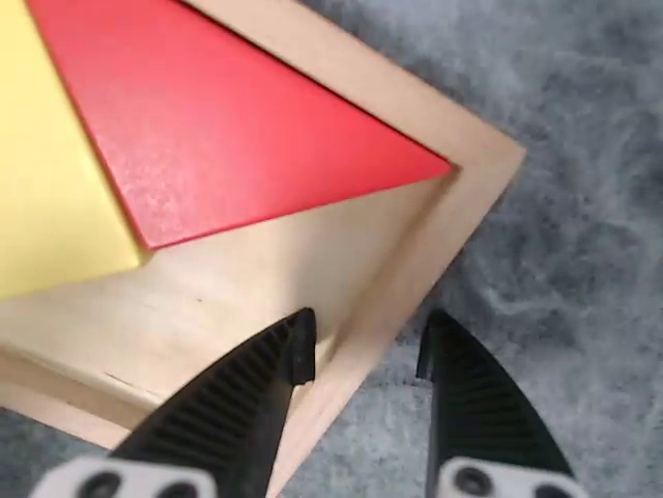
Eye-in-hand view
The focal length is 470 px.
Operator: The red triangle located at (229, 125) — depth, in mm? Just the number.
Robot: 106
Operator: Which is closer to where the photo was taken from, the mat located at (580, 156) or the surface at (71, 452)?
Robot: mat located at (580, 156)
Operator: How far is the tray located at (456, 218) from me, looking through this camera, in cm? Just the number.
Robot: 10.8
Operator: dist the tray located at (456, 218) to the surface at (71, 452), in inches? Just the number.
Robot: 5.6
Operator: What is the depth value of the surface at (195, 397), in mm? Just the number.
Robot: 93
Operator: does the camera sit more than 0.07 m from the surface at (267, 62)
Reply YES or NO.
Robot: YES
